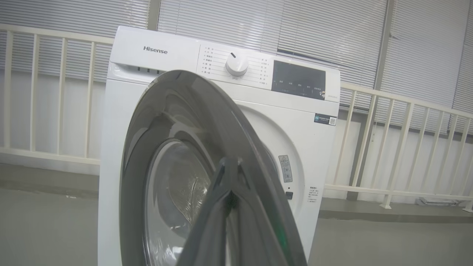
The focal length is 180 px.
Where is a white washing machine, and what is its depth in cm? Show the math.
Position in the image: (291, 110)
Edge pixels: (101, 144), (325, 177)
Size in pixels = sqrt((325 - 101)**2 + (177 - 144)**2) = 226 px
Actual size ~ 58.8 cm
Depth = focal length * actual size / size in pixels = 180 * 58.8 / 226 = 46.8 cm
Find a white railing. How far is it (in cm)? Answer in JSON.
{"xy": [38, 32], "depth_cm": 107.7}
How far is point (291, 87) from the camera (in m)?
0.48
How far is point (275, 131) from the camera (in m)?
0.49
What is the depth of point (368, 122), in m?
1.49
